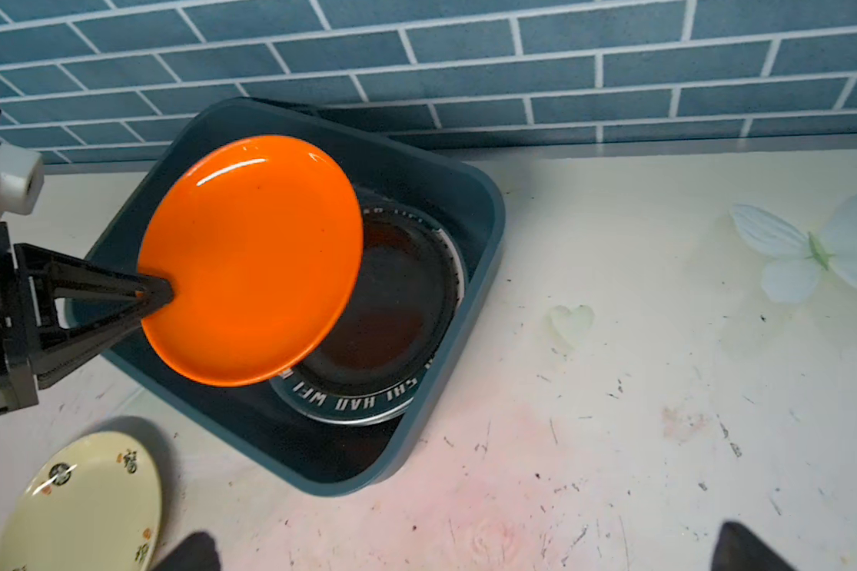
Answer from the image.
Q: Are my fingertips within 7 inches of the orange plate at [252, 240]?
A: No
